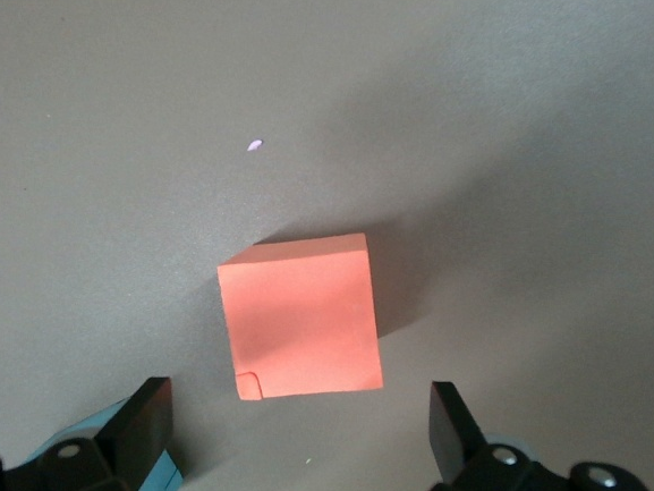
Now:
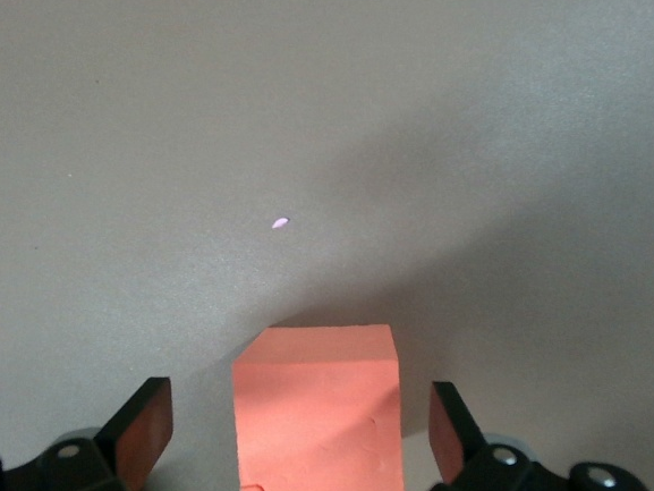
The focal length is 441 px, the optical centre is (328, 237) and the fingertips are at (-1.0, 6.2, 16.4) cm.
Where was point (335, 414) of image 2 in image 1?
[314, 303]
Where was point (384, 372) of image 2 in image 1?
[355, 262]
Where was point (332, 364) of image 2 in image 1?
[309, 259]
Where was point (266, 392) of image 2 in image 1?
[252, 290]
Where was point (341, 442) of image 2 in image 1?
[322, 327]
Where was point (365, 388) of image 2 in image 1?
[339, 278]
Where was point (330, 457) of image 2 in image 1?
[313, 341]
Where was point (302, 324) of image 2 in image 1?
[283, 240]
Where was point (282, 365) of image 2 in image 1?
[265, 263]
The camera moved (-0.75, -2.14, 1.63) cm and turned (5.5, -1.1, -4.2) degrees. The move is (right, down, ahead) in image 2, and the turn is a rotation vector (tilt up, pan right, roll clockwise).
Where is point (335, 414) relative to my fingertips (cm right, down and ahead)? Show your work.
In image 1: (314, 303)
Lens distortion: small
Corrected for the turn = (314, 303) rotated by (-5.5, 1.1, 4.2) degrees = (316, 346)
Shift in y = 346 - 414 = -68 px
Pixels from centre = 346 - 237 = 109 px
Depth = (focal length * move down - pixels from centre * move ahead) / shift = (441 * (-2.14) - 109 * 1.63) / (-68) = (-943.74 - 177.67) / (-68) = -1121.41 / (-68) = 16.5 cm
Right of the camera = (x - centre x) * depth / focal length = (335 - 328) * 16.5 / 441 = 0.3 cm
Down from the camera = (y - centre y) * depth / focal length = (414 - 237) * 16.5 / 441 = 6.6 cm
Offset = (right, down, depth) - fingertips = (0.3, 6.6, 16.5) - (-1.0, 6.2, 16.4) = (1.3, 0.4, 0.1) cm
Is that point where the fingertips would close? yes
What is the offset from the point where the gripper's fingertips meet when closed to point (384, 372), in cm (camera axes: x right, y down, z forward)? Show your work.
In image 1: (355, 262)
Lens distortion: small
Corrected for the turn = (355, 262) rotated by (-5.5, 1.1, 4.2) degrees = (360, 307)
Shift in y = 307 - 372 = -65 px
Pixels from centre = 307 - 237 = 70 px
Depth = (focal length * move down - pixels from centre * move ahead) / shift = (441 * (-2.14) - 70 * 1.63) / (-65) = (-943.74 - 114.1) / (-65) = -1057.84 / (-65) = 16.3 cm
Right of the camera = (x - centre x) * depth / focal length = (384 - 328) * 16.3 / 441 = 2.1 cm
Down from the camera = (y - centre y) * depth / focal length = (372 - 237) * 16.3 / 441 = 5.0 cm
Offset = (right, down, depth) - fingertips = (2.1, 5.0, 16.3) - (-1.0, 6.2, 16.4) = (3.1, -1.2, -0.1) cm
Is that point where the fingertips would close? maybe
